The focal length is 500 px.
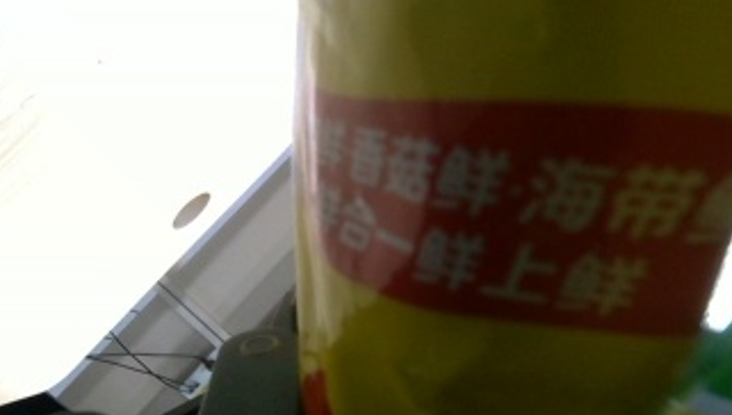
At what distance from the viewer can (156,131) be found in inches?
14.40

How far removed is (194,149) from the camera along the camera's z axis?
43.6cm

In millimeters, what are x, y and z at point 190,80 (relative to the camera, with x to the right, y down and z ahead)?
(-120, -87, 353)

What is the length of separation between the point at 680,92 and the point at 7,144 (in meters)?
0.306

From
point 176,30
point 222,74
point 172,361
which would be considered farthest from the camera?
point 172,361

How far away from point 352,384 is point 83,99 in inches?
11.03

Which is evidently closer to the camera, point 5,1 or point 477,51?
point 477,51

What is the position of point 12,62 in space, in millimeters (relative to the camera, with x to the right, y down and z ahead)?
(-156, -64, 231)

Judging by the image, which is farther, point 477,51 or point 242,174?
point 242,174

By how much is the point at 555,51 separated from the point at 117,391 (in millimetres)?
2139

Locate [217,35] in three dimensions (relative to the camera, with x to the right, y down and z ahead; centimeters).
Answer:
(-9.7, -11.3, 33.7)

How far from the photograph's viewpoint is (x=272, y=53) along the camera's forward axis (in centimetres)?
41.6

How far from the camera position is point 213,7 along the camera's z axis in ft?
1.027

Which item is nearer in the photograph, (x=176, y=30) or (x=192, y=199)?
(x=176, y=30)

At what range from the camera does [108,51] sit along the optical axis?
0.891ft

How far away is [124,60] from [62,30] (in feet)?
0.153

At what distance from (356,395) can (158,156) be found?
0.375 m

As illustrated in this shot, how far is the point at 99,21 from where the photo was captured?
0.251m

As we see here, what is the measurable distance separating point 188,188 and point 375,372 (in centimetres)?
46.2

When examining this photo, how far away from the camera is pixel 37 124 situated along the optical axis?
0.884ft

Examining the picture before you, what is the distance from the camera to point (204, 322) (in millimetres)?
1975

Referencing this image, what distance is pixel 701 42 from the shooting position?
42 millimetres

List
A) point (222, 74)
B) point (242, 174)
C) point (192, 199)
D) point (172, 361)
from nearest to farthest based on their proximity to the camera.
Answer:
point (222, 74)
point (192, 199)
point (242, 174)
point (172, 361)
